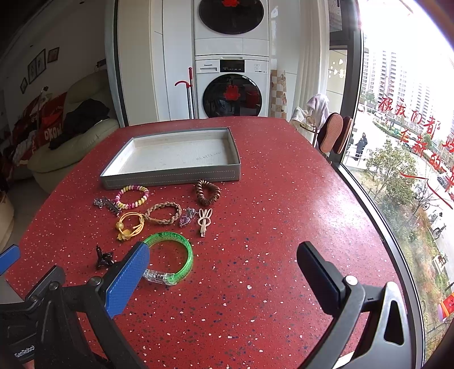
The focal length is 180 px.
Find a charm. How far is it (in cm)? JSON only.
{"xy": [185, 219], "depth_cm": 25.0}
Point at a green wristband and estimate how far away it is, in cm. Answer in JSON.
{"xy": [153, 276], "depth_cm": 17.4}
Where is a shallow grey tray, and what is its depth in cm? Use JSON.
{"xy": [189, 155], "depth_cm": 40.5}
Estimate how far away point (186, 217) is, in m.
0.25
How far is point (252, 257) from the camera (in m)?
0.21
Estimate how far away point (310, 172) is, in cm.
35.4
